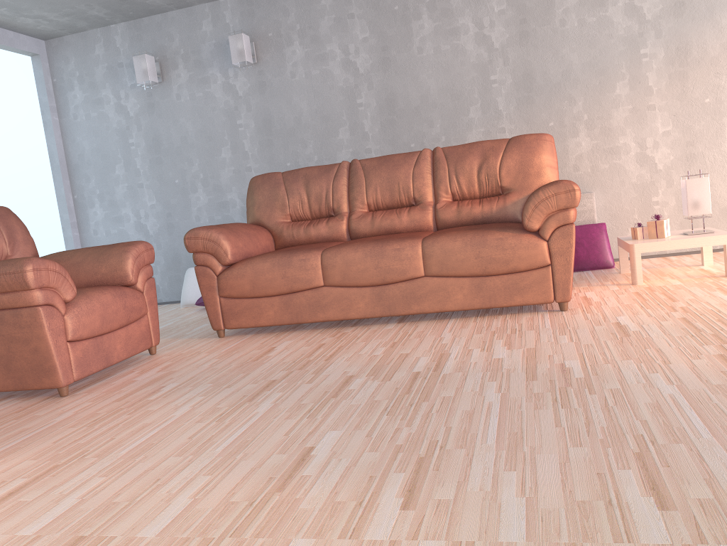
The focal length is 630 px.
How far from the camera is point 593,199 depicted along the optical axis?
4524 mm

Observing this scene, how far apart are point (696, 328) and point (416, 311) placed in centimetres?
133

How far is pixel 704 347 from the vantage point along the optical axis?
2.26 meters

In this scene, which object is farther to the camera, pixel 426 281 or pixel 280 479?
pixel 426 281

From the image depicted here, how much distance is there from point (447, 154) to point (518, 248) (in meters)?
1.07

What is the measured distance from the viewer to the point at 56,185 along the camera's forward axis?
225 inches

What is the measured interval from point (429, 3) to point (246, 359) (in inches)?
126

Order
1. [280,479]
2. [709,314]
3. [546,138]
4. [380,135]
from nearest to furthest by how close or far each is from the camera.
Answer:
[280,479] → [709,314] → [546,138] → [380,135]

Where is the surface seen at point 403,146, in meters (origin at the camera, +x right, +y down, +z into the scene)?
(0.32, -1.00, 4.98)

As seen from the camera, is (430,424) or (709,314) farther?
(709,314)

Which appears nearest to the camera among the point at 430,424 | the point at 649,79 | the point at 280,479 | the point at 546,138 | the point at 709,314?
the point at 280,479

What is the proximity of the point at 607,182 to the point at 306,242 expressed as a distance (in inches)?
90.2

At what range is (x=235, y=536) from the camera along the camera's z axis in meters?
1.34

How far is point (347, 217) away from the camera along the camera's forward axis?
159 inches

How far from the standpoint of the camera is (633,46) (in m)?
4.48

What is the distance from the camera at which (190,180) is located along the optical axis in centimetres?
547

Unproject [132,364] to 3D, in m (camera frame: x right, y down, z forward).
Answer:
(-1.20, 0.47, 3.26)

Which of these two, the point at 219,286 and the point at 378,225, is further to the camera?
the point at 378,225

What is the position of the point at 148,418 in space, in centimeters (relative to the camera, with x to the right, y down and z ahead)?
(-78, 53, 228)

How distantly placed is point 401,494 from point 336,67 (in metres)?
4.19

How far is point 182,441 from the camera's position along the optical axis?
6.50 ft

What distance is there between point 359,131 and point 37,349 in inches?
122

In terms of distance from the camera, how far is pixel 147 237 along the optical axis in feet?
18.5
